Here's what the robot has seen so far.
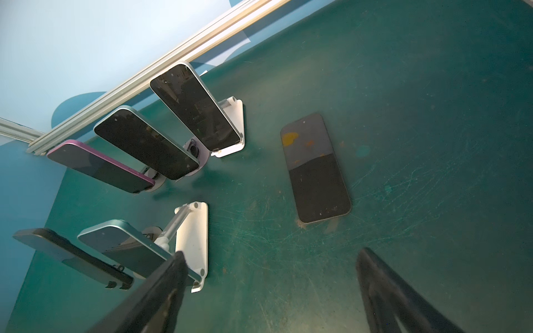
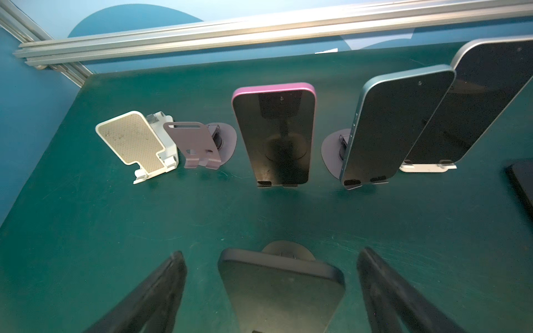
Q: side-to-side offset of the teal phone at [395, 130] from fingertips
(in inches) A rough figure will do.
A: 5 inches to the right
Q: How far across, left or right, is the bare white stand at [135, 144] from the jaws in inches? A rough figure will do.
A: 8 inches to the left
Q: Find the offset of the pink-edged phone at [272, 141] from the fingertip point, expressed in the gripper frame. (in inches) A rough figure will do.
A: 0 inches to the right, 0 inches up, 4 inches forward
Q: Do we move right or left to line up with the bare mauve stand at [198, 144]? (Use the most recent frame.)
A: left
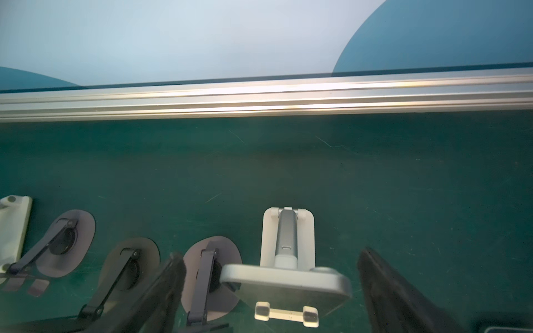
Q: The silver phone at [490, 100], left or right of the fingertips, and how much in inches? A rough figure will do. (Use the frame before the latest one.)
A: 9 inches to the right
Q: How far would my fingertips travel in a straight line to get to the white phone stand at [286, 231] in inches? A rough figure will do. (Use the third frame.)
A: 4 inches
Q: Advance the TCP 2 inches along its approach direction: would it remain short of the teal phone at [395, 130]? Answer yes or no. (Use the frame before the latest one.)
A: yes
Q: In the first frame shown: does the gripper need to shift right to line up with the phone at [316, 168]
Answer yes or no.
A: yes
